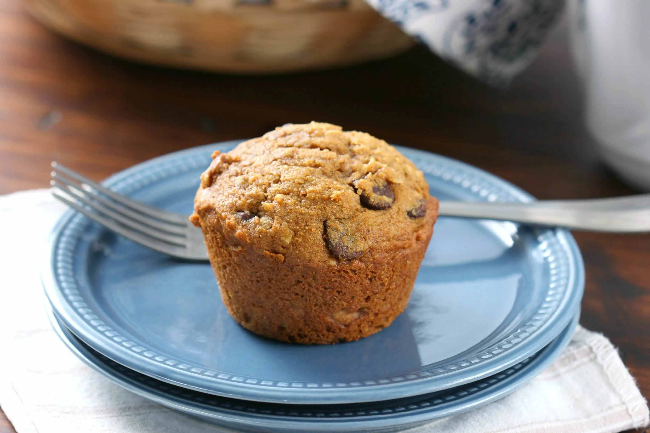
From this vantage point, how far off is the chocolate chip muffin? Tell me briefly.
Estimated at 30.6 centimeters.
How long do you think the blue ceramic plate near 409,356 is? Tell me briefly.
Roughly 16.7 centimeters at its longest.
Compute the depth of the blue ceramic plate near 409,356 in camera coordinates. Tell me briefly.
Its depth is about 31.0 centimeters.
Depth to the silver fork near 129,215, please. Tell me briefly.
35.8 centimeters.
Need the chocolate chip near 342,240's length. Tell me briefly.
It measures roughly 1.4 centimeters.
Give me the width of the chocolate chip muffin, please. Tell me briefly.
I'd estimate 7.2 centimeters.
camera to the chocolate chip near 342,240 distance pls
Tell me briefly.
The camera is 30.6 centimeters from the chocolate chip near 342,240.
